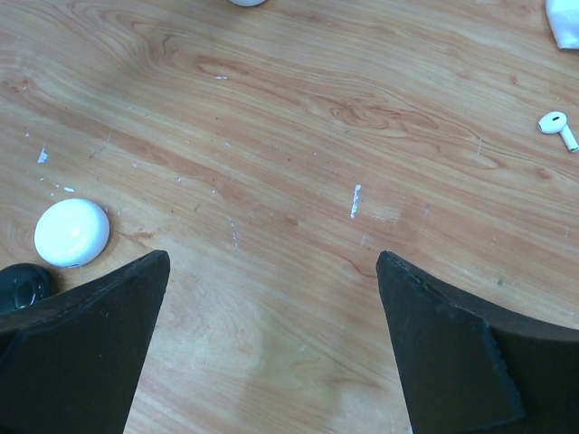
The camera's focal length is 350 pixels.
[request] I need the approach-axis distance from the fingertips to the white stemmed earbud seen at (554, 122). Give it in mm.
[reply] 133 mm
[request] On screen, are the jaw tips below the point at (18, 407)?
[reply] No
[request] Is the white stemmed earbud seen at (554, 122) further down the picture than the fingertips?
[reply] No
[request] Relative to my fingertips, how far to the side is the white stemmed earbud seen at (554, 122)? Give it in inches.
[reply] Right: 7.9 in
